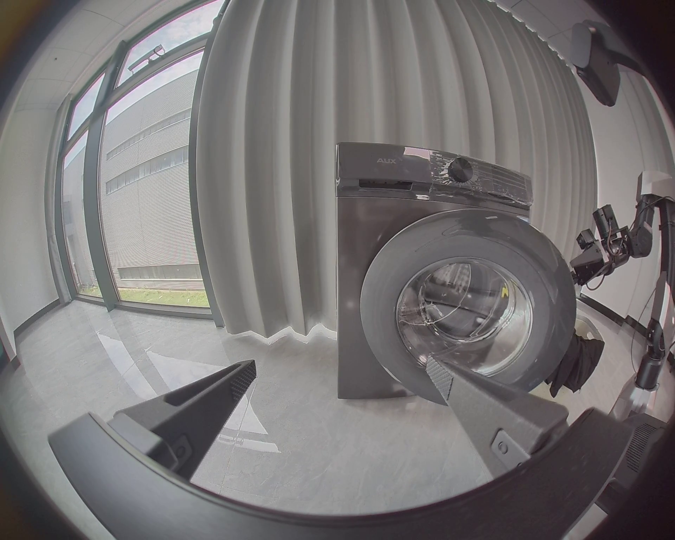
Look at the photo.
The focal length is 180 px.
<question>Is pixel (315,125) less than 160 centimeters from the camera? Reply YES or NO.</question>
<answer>YES</answer>
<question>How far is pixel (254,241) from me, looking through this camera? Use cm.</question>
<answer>about 78.7 centimeters</answer>
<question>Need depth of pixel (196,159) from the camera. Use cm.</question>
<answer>about 63.5 centimeters</answer>
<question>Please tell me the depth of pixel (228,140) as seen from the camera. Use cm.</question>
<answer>about 66.1 centimeters</answer>
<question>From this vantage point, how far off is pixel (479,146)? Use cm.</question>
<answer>about 69.8 centimeters</answer>
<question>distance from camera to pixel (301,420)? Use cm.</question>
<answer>about 53.9 centimeters</answer>
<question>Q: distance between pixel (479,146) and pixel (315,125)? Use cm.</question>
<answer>about 85.1 centimeters</answer>
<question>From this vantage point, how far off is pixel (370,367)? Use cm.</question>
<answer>about 54.8 centimeters</answer>
